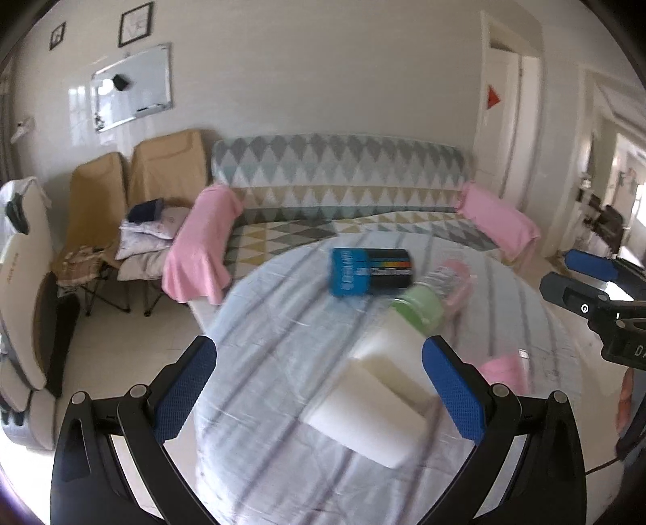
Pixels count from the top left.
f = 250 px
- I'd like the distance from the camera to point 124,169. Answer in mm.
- About 1128 millimetres.
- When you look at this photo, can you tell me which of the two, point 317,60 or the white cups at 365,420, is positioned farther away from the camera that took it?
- Probably point 317,60.
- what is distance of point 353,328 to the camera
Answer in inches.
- That's 11.5 inches.
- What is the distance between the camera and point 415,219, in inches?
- Maybe 52.0 inches.
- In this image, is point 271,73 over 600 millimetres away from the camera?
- yes
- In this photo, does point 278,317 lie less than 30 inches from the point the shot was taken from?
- yes
